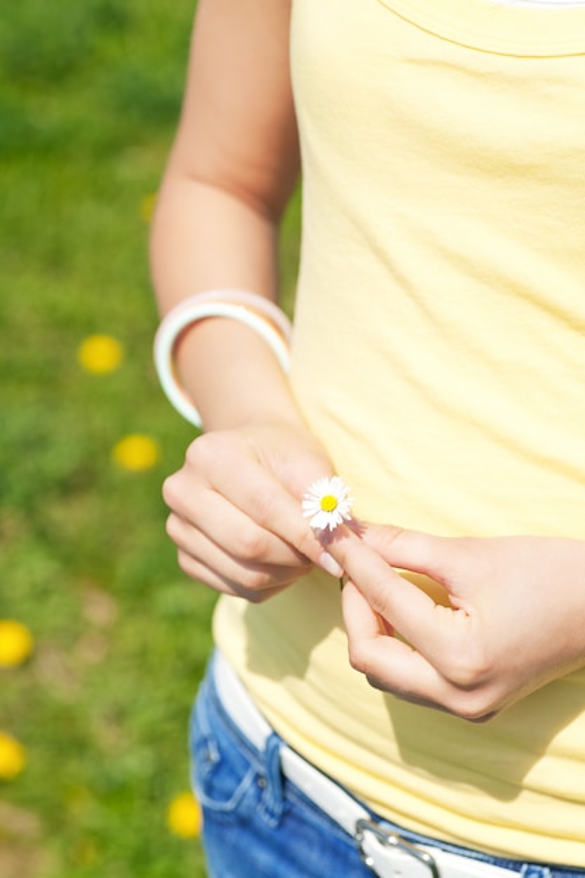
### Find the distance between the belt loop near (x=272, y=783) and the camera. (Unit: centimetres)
Somewhere near 110.3 cm.

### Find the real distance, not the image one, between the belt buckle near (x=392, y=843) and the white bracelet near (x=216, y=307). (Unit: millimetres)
That's roughly 314 mm.

